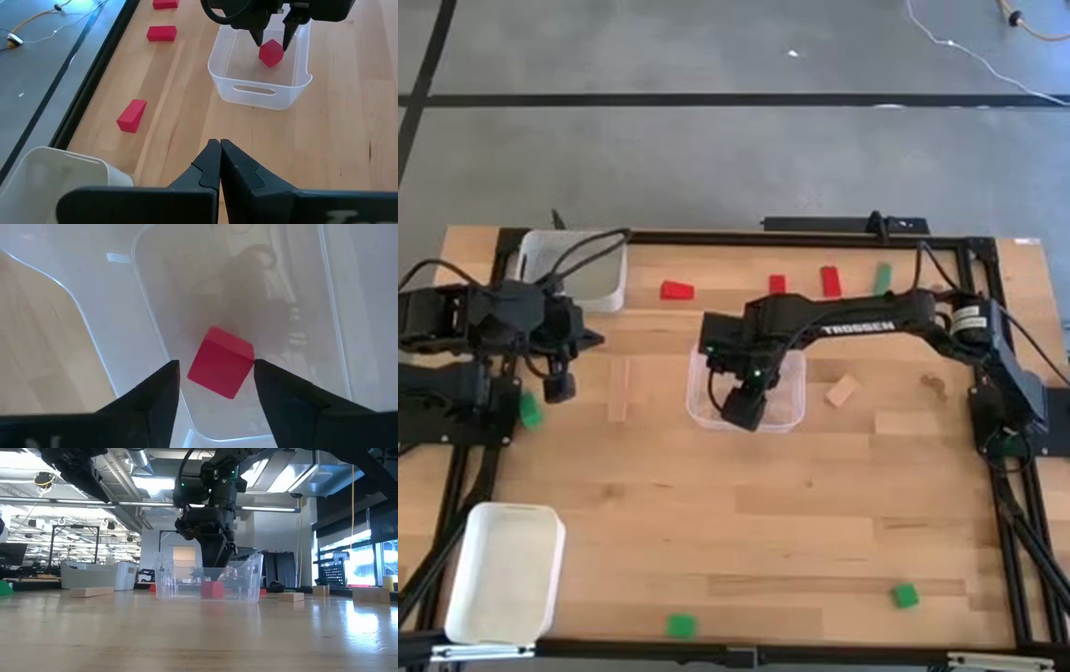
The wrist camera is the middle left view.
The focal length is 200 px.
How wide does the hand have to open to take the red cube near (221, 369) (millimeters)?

Just about 30 millimeters.

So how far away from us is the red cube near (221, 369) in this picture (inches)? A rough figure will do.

4 inches from the camera.

